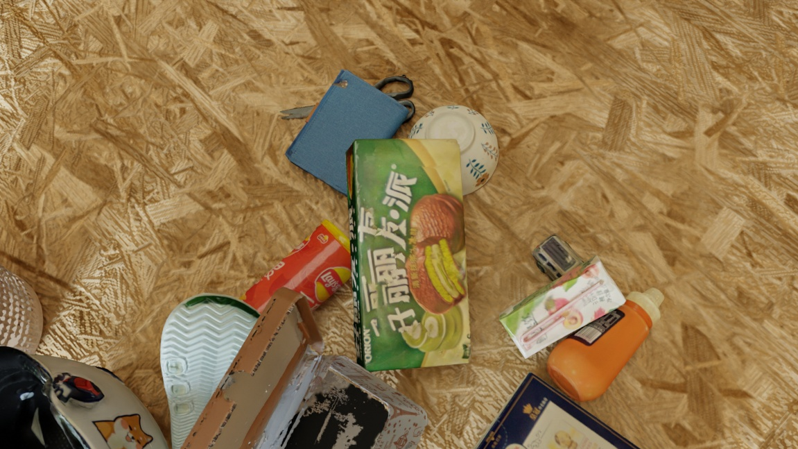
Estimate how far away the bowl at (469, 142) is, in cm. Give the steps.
Edge pixels: (425, 113), (489, 180)
Physical span across the line of sight ≈ 10.9 cm
Span in the image = sqrt((489 - 425)^2 + (180 - 113)^2) = 93 px
Focal length ≈ 640 px
Depth = focal length * physical span / span in the image = 640 * 10.9 / 93 = 75.0 cm
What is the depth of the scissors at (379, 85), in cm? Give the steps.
Edge pixels: (280, 111), (413, 115)
Physical span across the line of sight ≈ 16.9 cm
Span in the image = sqrt((413 - 280)^2 + (115 - 111)^2) = 133 px
Depth = focal length * physical span / span in the image = 640 * 16.9 / 133 = 81.3 cm
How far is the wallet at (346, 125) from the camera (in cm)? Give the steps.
Edge pixels: (404, 75), (317, 178)
Physical span across the line of sight ≈ 16.5 cm
Span in the image = sqrt((404 - 317)^2 + (178 - 75)^2) = 135 px
Depth = focal length * physical span / span in the image = 640 * 16.5 / 135 = 78.2 cm
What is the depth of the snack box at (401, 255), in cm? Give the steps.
Edge pixels: (402, 139), (414, 368)
Physical span across the line of sight ≈ 24.3 cm
Span in the image = sqrt((414 - 402)^2 + (368 - 139)^2) = 229 px
Depth = focal length * physical span / span in the image = 640 * 24.3 / 229 = 67.9 cm
